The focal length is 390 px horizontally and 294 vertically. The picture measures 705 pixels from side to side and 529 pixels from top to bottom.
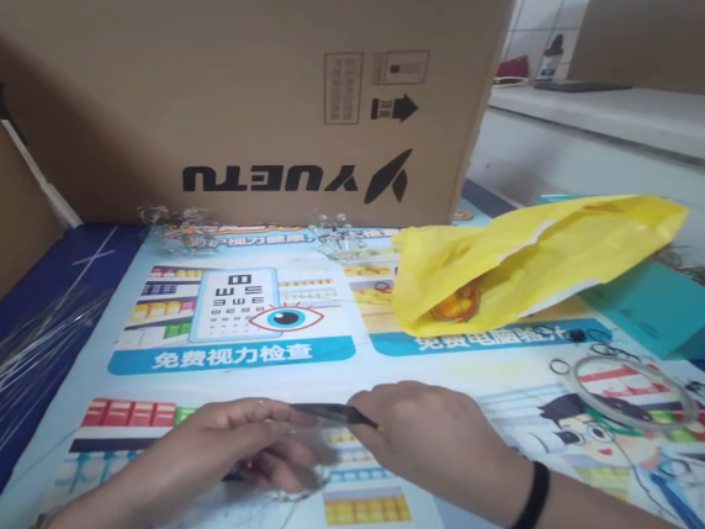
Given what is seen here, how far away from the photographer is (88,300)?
45.7cm

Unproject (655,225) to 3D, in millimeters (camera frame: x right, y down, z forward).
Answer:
(276, -49, 411)

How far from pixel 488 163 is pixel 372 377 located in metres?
0.827

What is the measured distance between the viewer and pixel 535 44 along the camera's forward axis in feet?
3.415

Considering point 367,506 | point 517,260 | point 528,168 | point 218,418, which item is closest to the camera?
point 218,418

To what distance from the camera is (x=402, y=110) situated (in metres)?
0.517

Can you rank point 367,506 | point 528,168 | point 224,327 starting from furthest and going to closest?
point 528,168
point 224,327
point 367,506

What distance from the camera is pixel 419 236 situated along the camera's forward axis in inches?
21.41

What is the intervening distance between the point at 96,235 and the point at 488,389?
0.656 meters

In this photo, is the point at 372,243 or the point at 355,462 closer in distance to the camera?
the point at 355,462

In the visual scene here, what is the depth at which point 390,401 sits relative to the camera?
0.898ft

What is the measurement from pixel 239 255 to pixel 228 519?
0.409 metres

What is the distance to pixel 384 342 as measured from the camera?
1.399ft

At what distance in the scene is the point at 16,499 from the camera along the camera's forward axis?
0.837 feet

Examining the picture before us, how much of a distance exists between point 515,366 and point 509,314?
6.5cm

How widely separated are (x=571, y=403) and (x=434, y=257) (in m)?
0.232

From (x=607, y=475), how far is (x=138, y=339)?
1.413ft

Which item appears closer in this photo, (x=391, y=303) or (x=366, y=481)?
(x=366, y=481)

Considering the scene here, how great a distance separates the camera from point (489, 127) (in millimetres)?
932

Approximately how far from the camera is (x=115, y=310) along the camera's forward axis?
441 mm

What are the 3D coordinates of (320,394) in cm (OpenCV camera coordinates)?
(-3.2, 15.6, 35.8)

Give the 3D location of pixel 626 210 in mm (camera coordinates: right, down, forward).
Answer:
(263, -71, 427)
